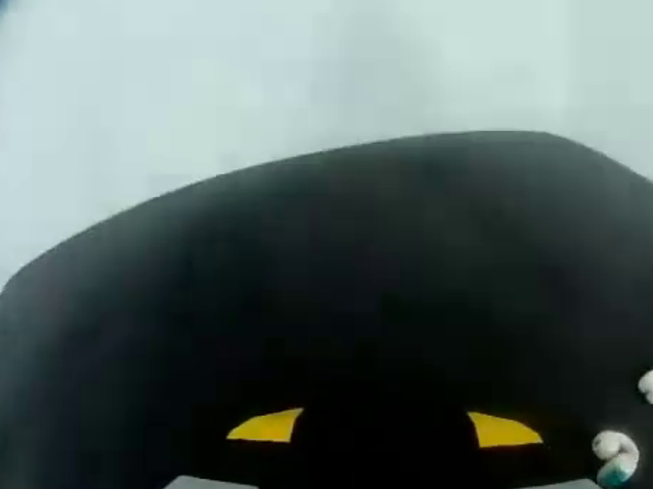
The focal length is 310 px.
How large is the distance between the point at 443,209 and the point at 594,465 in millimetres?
229

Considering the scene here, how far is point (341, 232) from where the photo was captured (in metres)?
0.236

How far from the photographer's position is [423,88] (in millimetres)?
424

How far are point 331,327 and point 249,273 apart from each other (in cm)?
7.6

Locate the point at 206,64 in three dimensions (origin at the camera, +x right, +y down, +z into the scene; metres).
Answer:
(-0.161, -0.226, 0.313)

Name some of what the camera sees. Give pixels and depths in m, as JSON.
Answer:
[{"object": "black table", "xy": [348, 281], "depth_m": 0.188}]

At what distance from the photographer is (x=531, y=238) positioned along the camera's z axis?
20.8 centimetres

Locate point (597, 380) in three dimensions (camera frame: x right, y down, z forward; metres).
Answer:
(0.138, 0.069, 0.099)

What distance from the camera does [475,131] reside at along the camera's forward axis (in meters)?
0.497

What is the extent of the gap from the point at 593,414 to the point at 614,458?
0.031 m

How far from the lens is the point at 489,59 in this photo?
0.414 m

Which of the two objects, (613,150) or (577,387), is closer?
(577,387)

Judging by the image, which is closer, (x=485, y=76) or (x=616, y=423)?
(x=616, y=423)

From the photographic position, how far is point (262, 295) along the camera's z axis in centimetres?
18.6

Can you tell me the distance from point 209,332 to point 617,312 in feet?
0.868

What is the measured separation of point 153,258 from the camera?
0.781 ft

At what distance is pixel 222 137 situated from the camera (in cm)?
37.6

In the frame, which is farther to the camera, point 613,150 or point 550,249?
point 613,150
